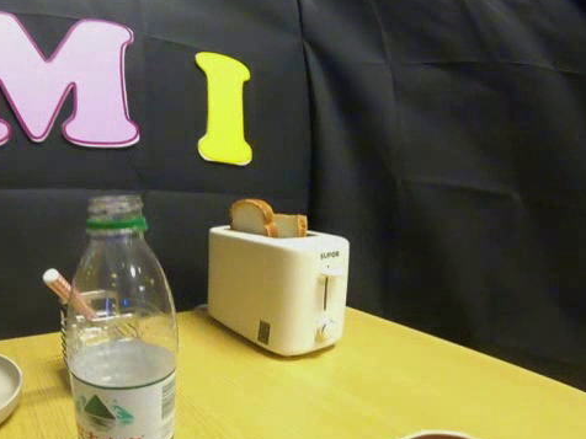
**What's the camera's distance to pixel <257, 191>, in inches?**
Close to 37.9 inches.

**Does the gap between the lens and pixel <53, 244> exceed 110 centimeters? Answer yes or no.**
No.

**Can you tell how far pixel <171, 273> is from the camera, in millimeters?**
I'd say 745 millimeters.

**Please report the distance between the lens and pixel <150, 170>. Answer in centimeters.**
I'd say 71.6 centimeters.

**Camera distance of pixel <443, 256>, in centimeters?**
Roughly 102.2 centimeters.

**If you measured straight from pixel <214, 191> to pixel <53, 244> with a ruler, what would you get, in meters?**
About 0.378 meters apart.

